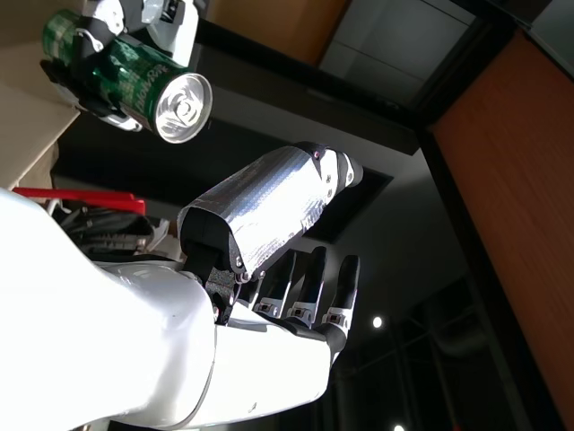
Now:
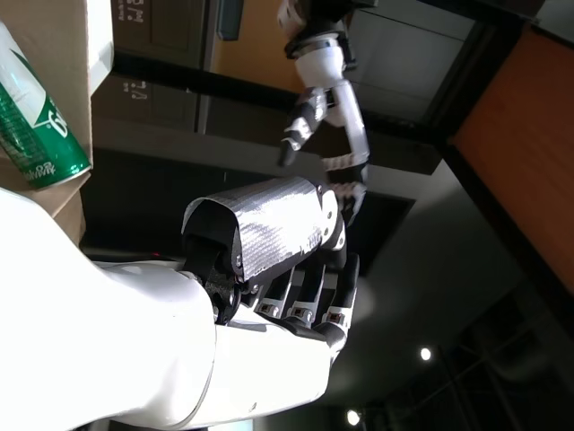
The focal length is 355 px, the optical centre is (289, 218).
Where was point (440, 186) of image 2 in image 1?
[419, 168]
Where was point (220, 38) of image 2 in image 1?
out of view
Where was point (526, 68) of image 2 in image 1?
[510, 72]
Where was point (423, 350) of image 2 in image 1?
[376, 319]
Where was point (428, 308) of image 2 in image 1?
[387, 281]
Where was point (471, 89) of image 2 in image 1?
[458, 82]
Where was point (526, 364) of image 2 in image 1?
[465, 341]
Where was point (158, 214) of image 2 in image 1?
[136, 153]
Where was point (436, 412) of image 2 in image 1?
[378, 374]
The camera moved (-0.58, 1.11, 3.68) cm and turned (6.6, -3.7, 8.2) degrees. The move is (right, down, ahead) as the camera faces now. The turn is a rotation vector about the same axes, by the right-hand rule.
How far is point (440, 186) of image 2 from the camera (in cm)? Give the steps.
Same point in image 1: (419, 168)
Lens distortion: small
Corrected for the turn = (419, 168) rotated by (-6.6, 3.7, -8.2) degrees = (438, 189)
Disparity in y = 189 - 186 = 3 px, too small to triangulate
Estimated depth ~ 256.9 cm
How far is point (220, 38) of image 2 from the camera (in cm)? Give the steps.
Same point in image 1: out of view, so can't triangulate
Estimated depth ~ 181.0 cm
